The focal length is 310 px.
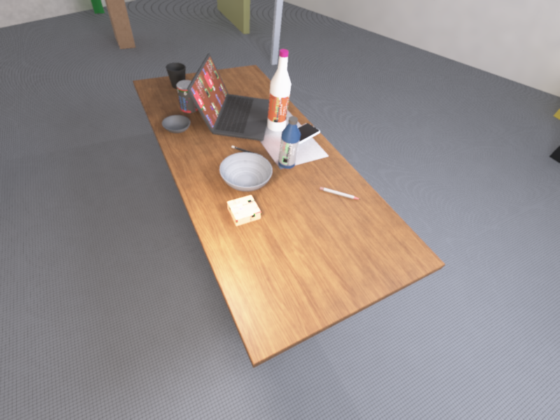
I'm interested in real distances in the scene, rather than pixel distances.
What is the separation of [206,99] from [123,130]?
1247mm

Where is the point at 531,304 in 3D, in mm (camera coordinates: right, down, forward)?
(1269, 475, 1551)

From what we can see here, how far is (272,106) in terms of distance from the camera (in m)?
1.184

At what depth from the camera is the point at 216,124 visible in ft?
4.025

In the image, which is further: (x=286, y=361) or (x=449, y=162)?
(x=449, y=162)

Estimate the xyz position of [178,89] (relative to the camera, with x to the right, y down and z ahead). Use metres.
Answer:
(-0.401, -0.476, 1.212)

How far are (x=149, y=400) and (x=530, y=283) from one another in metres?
1.899

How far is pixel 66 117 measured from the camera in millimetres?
2158

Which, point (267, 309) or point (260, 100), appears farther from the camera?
point (260, 100)

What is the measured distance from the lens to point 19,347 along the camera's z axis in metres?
1.196

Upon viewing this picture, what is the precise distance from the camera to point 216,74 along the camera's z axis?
1300 millimetres

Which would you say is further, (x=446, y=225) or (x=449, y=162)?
(x=449, y=162)

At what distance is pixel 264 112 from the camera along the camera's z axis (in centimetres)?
132.2

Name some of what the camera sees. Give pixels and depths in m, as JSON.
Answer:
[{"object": "bowl", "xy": [246, 171], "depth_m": 1.075}, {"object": "can", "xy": [185, 97], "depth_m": 1.226}, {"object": "bottle", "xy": [289, 144], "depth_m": 1.033}]

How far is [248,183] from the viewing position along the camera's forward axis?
1.043 meters

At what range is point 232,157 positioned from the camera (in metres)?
1.051

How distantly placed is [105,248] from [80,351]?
48.8cm

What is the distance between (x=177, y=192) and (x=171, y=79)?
66.0cm
